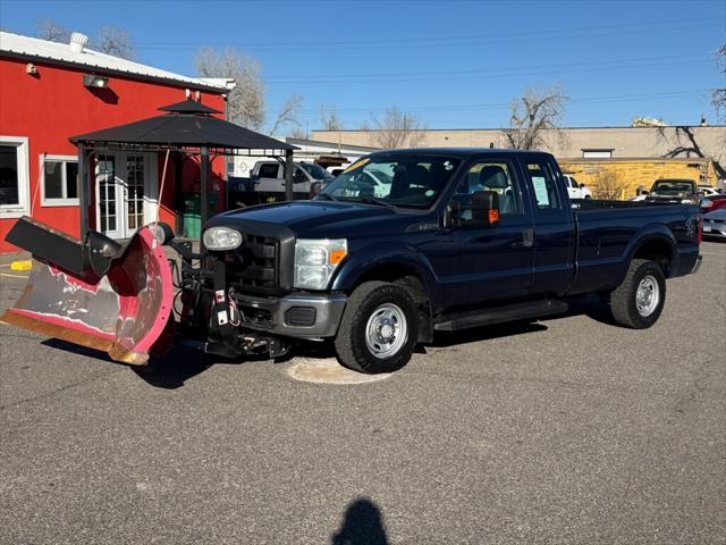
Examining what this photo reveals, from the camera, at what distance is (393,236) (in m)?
6.28

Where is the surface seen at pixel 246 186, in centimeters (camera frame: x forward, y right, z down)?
(2303, -368, -271)

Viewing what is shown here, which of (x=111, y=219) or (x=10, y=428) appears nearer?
(x=10, y=428)

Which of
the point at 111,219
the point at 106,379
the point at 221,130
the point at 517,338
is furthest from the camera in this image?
the point at 111,219

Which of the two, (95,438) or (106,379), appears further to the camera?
(106,379)

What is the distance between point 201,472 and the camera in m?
4.31

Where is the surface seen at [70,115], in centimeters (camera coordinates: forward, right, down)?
(1575, -632, -340)

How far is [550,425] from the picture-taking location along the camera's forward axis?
527 cm

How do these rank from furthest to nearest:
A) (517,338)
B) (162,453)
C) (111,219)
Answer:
(111,219) → (517,338) → (162,453)

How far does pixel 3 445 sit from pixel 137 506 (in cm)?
136

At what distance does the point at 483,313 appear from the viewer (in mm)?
7066

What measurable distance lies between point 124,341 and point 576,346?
4.66 metres

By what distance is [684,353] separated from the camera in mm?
7625

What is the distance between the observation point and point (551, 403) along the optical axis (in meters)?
5.77

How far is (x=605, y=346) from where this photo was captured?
782 cm

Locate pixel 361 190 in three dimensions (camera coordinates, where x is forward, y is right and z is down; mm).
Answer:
(7289, -17, -824)

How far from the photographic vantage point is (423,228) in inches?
256

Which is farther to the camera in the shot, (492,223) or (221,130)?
(221,130)

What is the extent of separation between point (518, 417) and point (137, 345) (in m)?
2.86

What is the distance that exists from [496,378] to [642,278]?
3302 mm

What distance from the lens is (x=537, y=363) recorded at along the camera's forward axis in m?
6.96

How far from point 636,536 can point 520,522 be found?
1.91 ft

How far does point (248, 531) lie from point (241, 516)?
0.18 m
